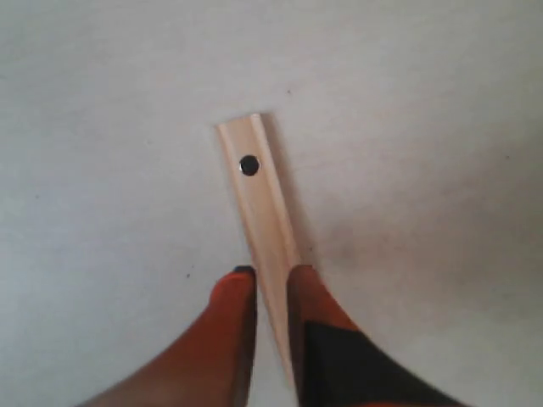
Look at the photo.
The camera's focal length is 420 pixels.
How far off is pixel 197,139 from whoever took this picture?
14.8 centimetres

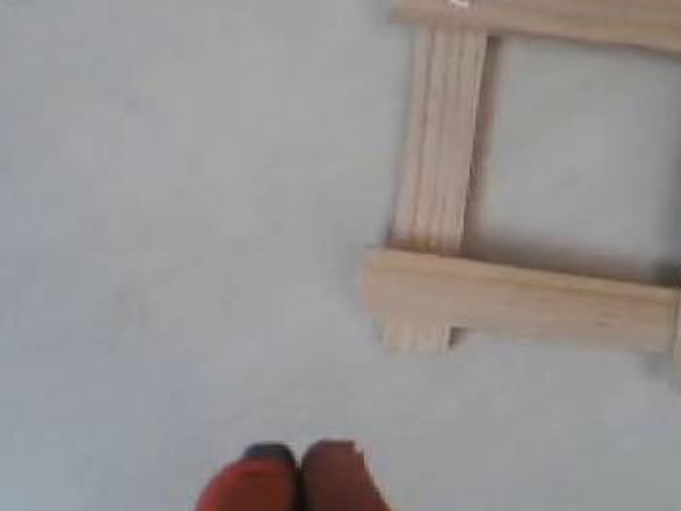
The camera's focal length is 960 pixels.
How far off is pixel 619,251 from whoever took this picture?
25.4 centimetres

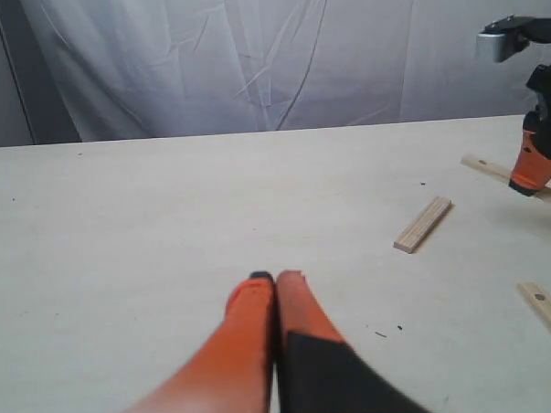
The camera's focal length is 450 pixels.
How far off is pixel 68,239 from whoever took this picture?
46.6 centimetres

